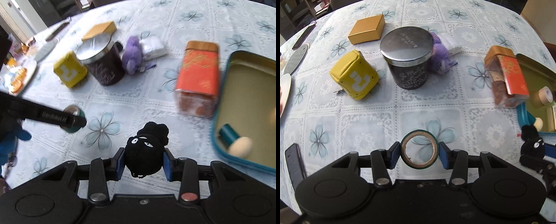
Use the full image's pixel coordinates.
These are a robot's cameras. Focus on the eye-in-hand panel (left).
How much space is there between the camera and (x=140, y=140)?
5.23 inches

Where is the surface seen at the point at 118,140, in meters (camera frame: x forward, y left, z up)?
(0.271, 0.034, -0.050)

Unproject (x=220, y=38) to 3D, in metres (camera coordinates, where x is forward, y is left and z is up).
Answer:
(0.322, -0.206, 0.192)

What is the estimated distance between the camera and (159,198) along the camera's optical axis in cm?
5.6

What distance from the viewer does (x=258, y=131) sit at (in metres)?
0.195

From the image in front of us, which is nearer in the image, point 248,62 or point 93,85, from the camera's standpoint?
point 248,62

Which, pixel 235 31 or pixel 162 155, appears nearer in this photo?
pixel 162 155

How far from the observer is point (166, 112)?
26.8 centimetres

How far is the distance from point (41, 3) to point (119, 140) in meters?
2.869

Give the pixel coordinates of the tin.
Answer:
(222, 113)

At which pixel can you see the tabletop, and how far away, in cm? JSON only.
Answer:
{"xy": [194, 14], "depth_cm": 40.6}

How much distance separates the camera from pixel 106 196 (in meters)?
0.057

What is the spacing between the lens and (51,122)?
5.72 inches

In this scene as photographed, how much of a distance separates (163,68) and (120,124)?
149mm

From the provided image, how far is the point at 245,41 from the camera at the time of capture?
293mm

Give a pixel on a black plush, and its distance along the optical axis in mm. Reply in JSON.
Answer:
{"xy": [144, 155], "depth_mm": 126}

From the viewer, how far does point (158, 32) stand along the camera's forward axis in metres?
0.395

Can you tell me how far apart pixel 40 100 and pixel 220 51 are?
0.524 meters

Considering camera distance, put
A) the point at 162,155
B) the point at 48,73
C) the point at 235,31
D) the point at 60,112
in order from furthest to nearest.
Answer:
the point at 48,73, the point at 235,31, the point at 60,112, the point at 162,155

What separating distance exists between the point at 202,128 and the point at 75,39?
592 mm
